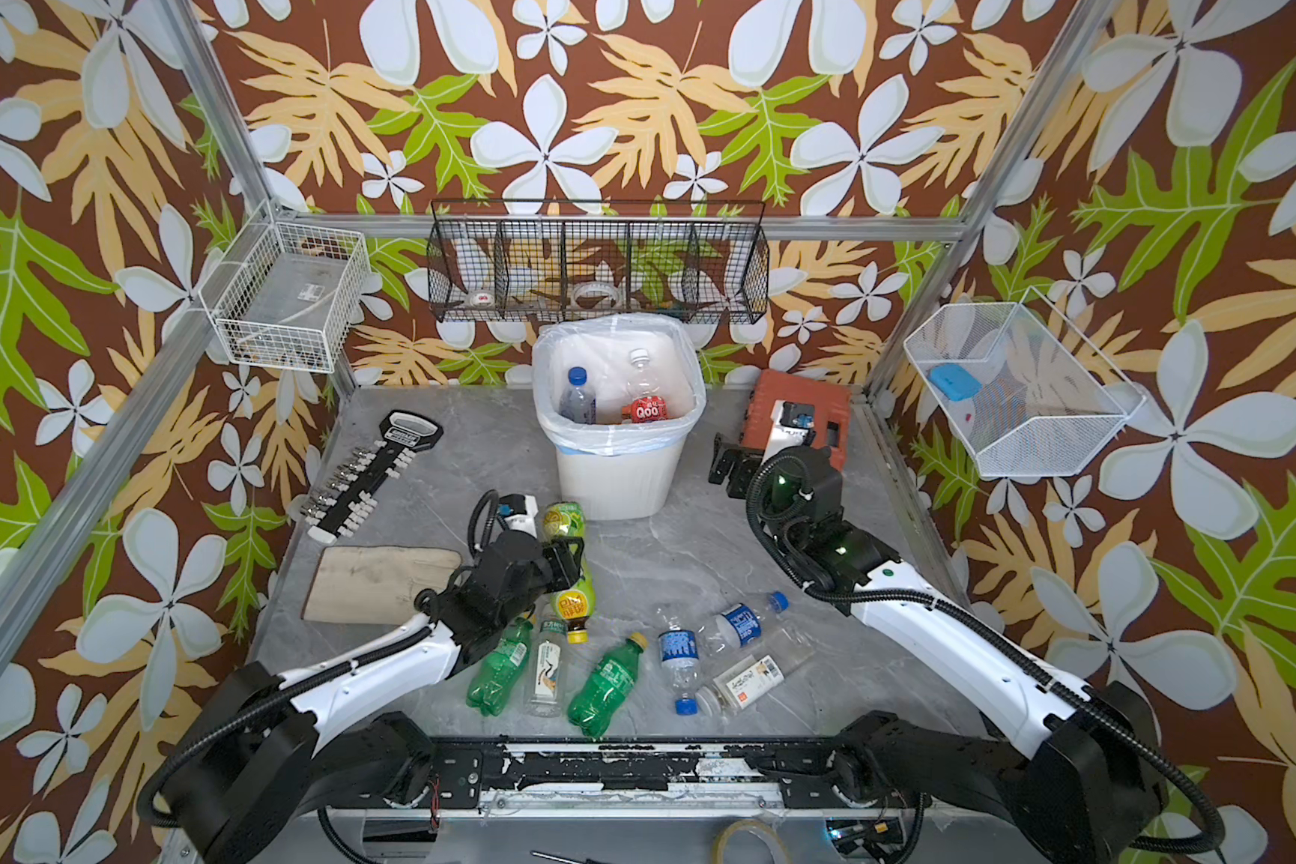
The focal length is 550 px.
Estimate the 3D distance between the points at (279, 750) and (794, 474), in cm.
52.2
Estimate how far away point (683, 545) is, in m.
0.99
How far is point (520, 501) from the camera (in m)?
0.77
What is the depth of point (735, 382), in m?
1.24
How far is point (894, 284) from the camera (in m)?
1.05
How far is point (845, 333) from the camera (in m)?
1.15
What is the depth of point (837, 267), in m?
1.02
